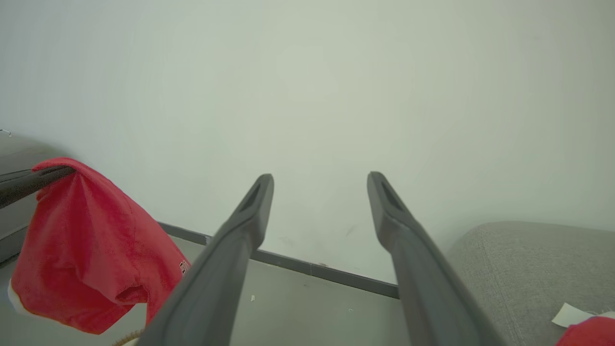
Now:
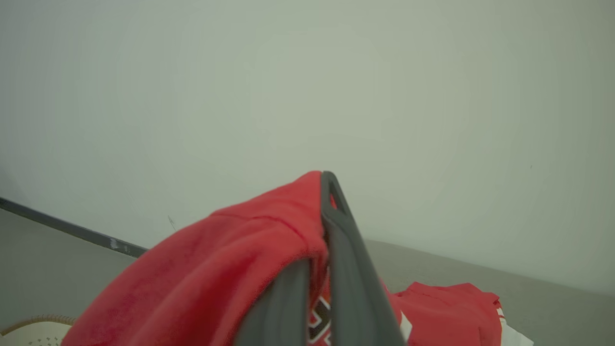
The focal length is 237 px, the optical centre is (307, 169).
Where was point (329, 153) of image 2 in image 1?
[436, 109]
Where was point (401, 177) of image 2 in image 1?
[559, 125]
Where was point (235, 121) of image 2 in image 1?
[303, 97]
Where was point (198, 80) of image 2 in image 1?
[253, 57]
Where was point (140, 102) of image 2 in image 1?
[202, 100]
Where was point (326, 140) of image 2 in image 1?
[429, 93]
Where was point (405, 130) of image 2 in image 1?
[562, 48]
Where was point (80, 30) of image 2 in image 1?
[133, 40]
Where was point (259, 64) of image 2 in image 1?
[321, 12]
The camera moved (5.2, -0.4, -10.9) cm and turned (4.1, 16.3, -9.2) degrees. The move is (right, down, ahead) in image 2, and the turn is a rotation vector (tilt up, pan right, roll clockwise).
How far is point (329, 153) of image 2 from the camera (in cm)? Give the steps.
Match in image 1: (436, 109)
Lens distortion: small
Corrected for the turn = (436, 109) rotated by (-4.1, -16.3, 9.2) degrees = (363, 146)
Disparity in x = 363 - 329 = 34 px
Pixels from centre = 363 - 307 = 56 px
Depth = (focal length * move right - pixels from centre * move ahead) / disparity = (237 * 5.2 - 56 * (-10.9)) / 34 = (1232.4 - (-610.4)) / 34 = 1842.8 / 34 = 54.2 cm
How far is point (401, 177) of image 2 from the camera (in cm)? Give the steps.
Match in image 1: (559, 125)
Lens distortion: too large to triangulate
Estimated depth ~ 53.6 cm
